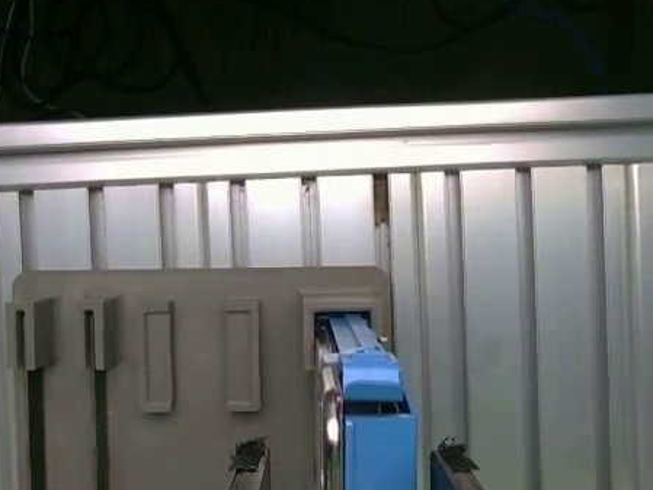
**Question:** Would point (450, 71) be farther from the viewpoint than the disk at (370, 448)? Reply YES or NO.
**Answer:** YES

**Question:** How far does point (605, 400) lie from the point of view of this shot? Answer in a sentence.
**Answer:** Point (605, 400) sits about 0.328 m away.

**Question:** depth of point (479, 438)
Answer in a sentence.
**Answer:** I'd say 0.326 m.

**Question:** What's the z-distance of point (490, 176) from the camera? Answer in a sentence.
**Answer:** It's about 0.324 m away.

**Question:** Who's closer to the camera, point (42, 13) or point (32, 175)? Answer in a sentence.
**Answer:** Pretty sure it's point (32, 175).

